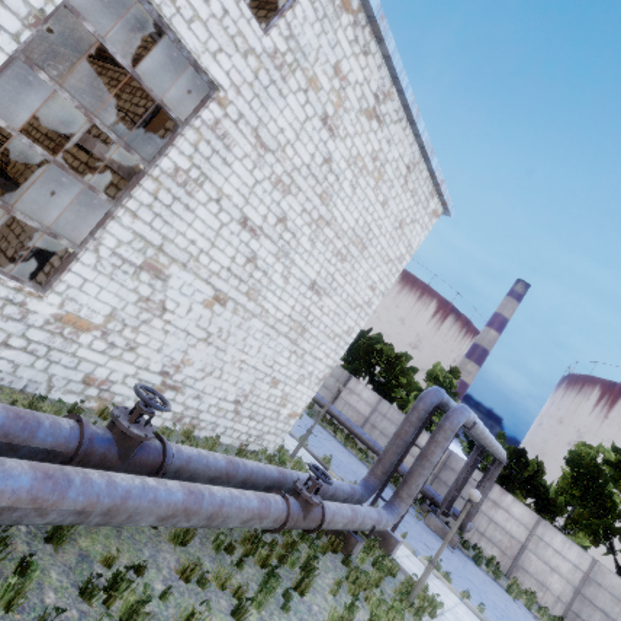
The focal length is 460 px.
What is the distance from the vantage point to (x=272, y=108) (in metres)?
9.84

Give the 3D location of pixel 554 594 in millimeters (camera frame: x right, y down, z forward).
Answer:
(12859, 14652, 26375)

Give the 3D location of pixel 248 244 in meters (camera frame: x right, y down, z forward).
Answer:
(-1.53, -1.69, 11.39)

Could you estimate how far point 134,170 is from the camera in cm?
975

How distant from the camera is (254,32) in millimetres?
8669

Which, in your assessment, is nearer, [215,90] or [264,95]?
[215,90]

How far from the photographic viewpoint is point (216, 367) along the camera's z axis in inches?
504

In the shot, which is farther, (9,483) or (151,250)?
(151,250)

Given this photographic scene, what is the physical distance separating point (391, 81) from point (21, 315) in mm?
10394

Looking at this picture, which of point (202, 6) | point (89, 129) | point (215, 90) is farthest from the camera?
point (89, 129)

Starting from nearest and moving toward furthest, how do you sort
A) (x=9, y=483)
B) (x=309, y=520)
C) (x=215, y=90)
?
(x=9, y=483) < (x=215, y=90) < (x=309, y=520)

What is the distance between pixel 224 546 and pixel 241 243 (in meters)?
6.25

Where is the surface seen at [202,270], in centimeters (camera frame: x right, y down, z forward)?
(-252, -99, 1079)

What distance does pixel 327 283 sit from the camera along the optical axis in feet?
47.5

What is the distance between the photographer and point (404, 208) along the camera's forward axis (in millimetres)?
15499

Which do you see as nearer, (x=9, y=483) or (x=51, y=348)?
(x=9, y=483)

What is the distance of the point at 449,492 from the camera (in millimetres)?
25685

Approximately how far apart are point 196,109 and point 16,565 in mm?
7574

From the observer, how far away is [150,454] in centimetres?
750

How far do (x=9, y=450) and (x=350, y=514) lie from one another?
849 cm

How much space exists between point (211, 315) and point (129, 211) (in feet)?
12.0

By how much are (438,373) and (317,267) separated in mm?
24147

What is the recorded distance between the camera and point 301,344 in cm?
1507
